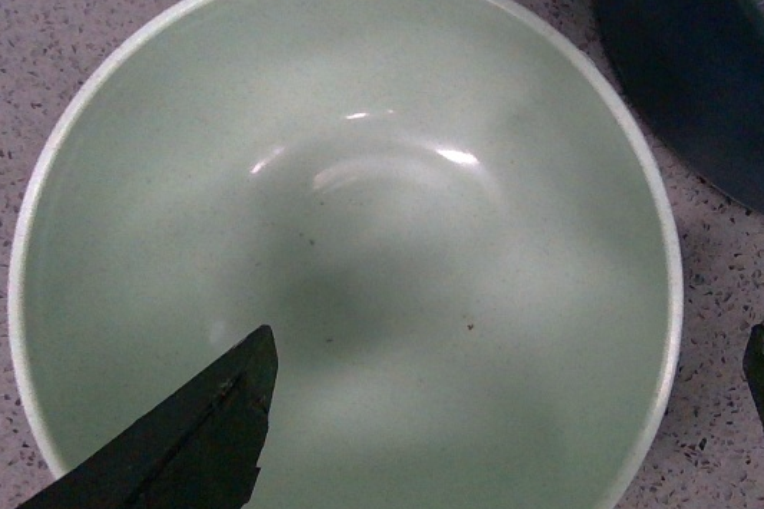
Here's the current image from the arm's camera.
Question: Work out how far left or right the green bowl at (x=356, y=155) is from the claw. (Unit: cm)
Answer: From here, 3.6 centimetres left.

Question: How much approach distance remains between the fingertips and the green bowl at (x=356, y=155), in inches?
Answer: Estimated 3.0 inches.

